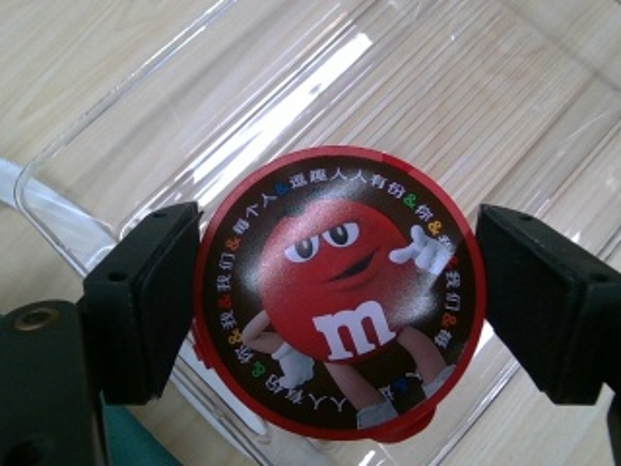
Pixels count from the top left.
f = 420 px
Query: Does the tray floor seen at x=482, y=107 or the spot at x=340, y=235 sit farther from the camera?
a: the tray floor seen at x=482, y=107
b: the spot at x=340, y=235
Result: a
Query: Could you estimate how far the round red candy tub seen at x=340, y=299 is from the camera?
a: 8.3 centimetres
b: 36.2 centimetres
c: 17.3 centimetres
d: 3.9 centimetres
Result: a
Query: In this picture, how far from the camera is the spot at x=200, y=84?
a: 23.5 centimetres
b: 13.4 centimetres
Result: a
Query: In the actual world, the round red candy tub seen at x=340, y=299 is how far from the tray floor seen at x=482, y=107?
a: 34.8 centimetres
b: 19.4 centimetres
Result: b
